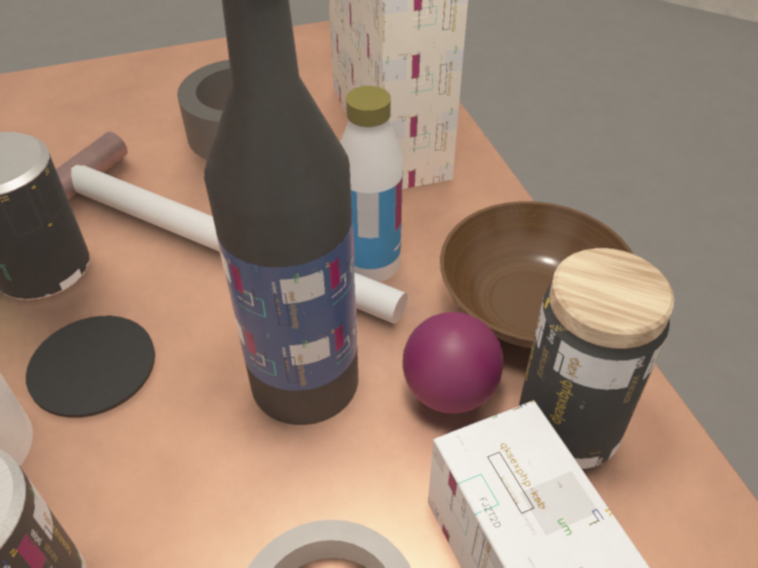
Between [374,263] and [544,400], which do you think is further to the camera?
[374,263]

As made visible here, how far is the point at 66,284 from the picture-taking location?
1.883 feet

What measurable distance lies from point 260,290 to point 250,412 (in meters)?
0.133

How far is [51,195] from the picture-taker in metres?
0.530

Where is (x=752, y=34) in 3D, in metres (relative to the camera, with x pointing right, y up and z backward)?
(1.181, 0.789, -2.330)

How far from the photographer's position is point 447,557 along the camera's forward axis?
0.431 metres

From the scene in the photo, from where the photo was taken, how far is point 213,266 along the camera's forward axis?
23.54 inches

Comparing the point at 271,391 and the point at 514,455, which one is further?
the point at 271,391

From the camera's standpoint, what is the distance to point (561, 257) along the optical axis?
1.923 ft

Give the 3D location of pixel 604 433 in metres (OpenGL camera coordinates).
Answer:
(0.134, -0.088, -0.436)

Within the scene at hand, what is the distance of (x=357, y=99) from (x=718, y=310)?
127.7 centimetres

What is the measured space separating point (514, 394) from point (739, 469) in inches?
37.99

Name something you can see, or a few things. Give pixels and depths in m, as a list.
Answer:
- bottle [374,182]: 0.512 m
- jar [597,348]: 0.385 m

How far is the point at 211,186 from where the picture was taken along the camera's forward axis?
0.369 m

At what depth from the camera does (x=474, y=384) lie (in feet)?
1.504

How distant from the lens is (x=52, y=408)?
0.499 metres

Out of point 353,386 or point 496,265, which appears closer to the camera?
point 353,386

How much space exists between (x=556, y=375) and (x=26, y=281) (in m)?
0.395
